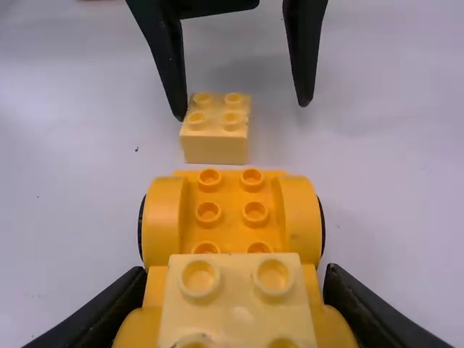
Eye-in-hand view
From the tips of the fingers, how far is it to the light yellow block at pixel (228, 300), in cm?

roughly 3.3 centimetres

